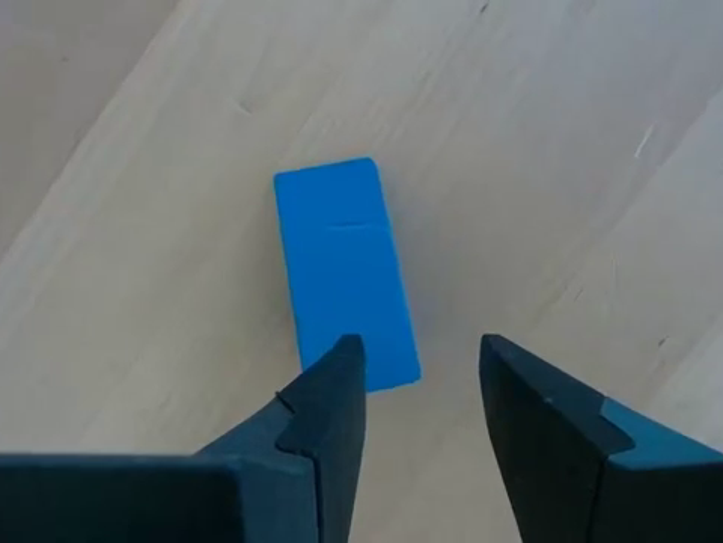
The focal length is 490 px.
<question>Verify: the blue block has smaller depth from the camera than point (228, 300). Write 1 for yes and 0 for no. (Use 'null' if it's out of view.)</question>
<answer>1</answer>
